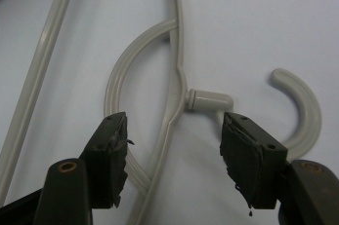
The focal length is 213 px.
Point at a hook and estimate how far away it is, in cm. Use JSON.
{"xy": [308, 111], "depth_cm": 13.3}
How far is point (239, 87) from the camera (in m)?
0.144
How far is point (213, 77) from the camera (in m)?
0.148
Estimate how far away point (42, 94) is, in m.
0.158
